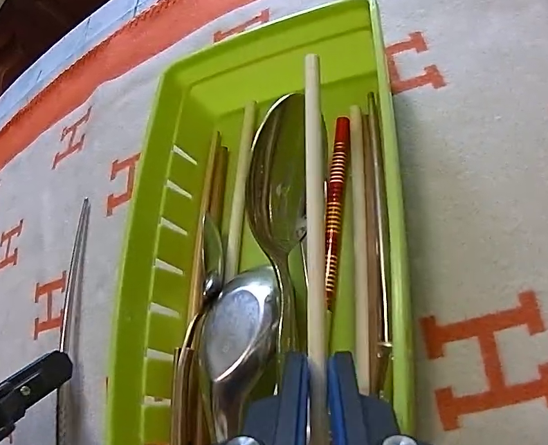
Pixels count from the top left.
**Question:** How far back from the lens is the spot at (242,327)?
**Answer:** Maybe 16.0 cm.

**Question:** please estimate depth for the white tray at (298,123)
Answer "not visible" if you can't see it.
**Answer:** not visible

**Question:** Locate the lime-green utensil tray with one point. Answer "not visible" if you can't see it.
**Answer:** (138,220)

